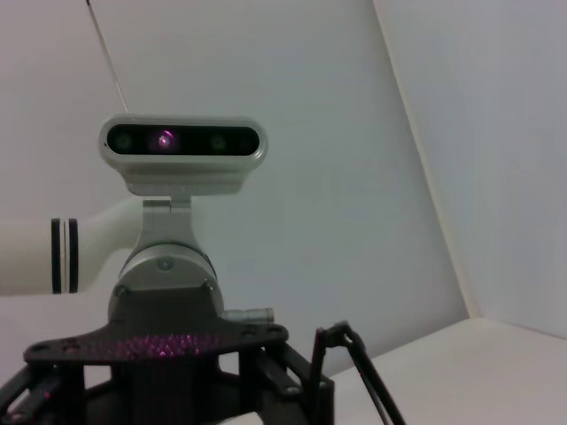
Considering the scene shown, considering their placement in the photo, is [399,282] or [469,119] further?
[399,282]

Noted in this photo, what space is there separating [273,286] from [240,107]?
25.4 cm

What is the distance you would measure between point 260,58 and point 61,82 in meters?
0.256

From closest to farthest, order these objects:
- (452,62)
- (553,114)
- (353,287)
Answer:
(553,114), (452,62), (353,287)

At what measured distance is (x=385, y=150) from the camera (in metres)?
0.781

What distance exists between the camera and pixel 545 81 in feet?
1.742

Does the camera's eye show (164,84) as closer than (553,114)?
No

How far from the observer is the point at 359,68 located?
2.510 feet

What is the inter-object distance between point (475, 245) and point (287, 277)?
259 mm

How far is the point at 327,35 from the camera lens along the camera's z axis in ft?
2.467

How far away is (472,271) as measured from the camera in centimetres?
74.5

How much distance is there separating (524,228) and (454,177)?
0.129 metres

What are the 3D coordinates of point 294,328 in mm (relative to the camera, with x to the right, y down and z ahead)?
(7, 165, 769)

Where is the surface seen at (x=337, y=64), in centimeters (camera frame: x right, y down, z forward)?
(6.8, -21.2, 75.8)

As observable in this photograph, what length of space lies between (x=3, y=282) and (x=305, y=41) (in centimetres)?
53.4

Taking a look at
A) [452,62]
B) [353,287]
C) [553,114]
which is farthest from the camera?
[353,287]

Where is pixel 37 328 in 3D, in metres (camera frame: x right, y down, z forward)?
(-0.323, 0.147, 0.695)

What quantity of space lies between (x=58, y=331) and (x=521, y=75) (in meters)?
0.630

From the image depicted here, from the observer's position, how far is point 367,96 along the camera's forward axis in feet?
2.526

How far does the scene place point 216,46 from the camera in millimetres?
718

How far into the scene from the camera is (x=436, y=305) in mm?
807

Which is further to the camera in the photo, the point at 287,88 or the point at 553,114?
the point at 287,88

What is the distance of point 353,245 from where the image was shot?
2.560 ft
